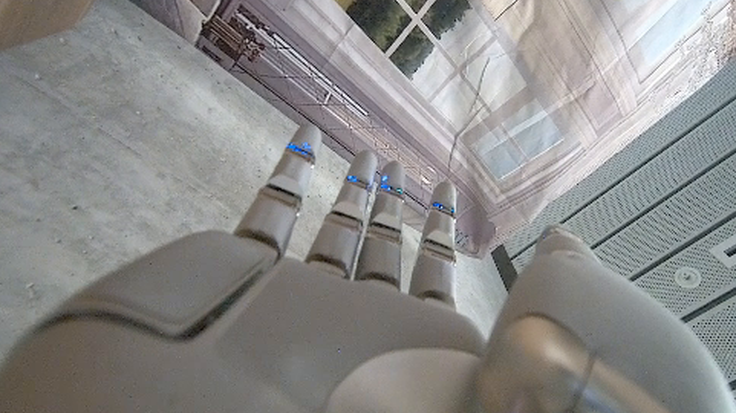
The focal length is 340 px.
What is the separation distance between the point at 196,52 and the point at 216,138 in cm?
22.7

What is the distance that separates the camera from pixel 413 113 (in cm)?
70.5

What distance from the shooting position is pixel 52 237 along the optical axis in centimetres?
38.0

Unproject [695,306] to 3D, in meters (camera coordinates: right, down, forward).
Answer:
(1.091, 0.311, 0.982)

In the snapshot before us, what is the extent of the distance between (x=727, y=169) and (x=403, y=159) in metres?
1.286

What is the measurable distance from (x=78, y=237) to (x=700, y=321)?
1.513 metres

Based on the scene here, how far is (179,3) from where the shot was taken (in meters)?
0.561

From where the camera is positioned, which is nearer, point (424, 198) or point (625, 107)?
point (625, 107)

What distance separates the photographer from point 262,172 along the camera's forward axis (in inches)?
26.92

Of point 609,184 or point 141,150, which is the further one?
point 609,184

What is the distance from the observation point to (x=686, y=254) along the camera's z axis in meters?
1.059

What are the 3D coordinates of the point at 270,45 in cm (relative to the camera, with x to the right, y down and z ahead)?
(-15.8, -25.0, 60.1)

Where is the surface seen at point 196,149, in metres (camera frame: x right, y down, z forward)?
(-0.267, -0.085, 0.594)

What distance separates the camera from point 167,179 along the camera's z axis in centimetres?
51.9

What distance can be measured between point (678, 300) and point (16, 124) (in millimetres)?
1595

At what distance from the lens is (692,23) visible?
535 millimetres

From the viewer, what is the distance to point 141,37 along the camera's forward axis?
65.8cm

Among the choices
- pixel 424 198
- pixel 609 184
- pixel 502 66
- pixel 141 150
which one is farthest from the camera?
pixel 609 184

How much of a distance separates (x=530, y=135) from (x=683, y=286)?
91.0cm

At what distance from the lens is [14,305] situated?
0.332m

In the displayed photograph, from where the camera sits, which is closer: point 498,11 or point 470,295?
point 498,11

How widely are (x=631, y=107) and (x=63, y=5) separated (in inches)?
36.64

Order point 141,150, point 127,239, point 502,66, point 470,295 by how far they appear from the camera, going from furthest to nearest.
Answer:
point 470,295
point 502,66
point 141,150
point 127,239
